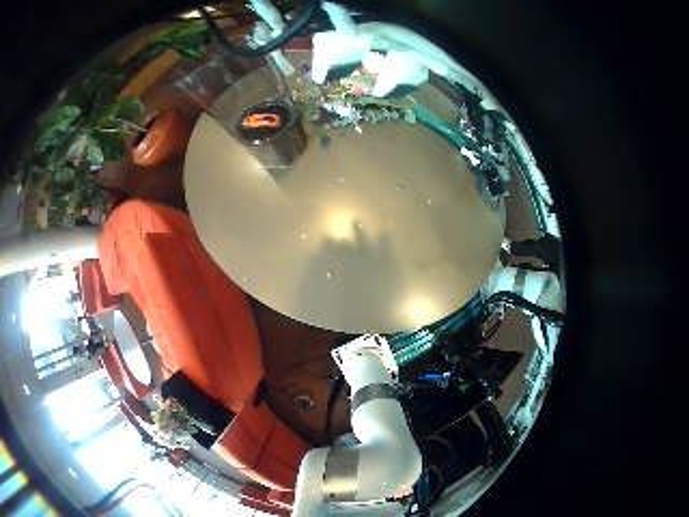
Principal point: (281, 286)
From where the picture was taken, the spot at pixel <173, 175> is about 124 cm away.
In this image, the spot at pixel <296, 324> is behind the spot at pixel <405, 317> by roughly 81 cm.
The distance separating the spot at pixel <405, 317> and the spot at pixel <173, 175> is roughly 205 cm.
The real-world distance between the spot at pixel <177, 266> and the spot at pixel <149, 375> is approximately 142 cm.
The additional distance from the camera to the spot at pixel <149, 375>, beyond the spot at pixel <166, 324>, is 57 cm.
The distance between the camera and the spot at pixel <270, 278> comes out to 33 cm.
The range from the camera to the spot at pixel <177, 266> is 72 cm.
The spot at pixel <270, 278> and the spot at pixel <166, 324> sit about 65 cm from each other.
